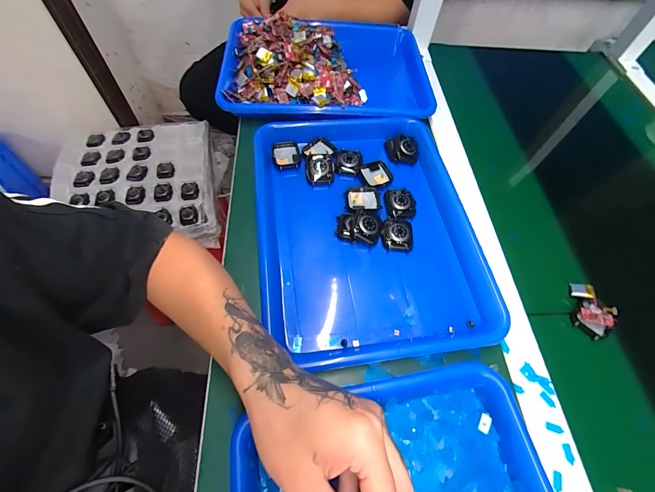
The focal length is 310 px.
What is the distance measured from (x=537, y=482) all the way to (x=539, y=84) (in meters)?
0.806

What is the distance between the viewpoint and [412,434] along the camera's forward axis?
0.285 m

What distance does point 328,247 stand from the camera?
37.4cm

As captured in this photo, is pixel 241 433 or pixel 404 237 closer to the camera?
pixel 241 433

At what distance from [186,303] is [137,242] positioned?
83mm

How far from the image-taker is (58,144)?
1045mm

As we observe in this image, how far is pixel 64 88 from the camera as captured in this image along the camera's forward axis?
35.59 inches

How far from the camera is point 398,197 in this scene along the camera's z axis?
0.407 m

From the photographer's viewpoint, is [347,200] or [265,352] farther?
[347,200]

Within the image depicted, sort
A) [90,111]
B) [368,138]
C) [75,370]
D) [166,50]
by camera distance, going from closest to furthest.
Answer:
[75,370], [368,138], [90,111], [166,50]

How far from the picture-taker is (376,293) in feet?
1.163

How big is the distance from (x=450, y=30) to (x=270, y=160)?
1.094 meters

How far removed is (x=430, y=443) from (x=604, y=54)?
2.753 feet

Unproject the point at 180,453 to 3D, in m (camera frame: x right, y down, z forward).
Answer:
(-0.166, 0.234, 0.356)

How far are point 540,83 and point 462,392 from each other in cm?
76.2

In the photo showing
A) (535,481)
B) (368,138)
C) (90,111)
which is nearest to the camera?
(535,481)

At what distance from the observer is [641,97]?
614 mm

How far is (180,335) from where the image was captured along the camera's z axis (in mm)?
1041

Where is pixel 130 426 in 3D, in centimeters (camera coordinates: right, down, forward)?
(-20.8, 19.0, 33.1)

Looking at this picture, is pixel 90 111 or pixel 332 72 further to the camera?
pixel 90 111

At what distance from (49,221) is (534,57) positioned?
34.64 inches

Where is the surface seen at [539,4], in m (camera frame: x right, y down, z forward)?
(0.713, -0.814, 1.060)

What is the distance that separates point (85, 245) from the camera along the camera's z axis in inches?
10.36
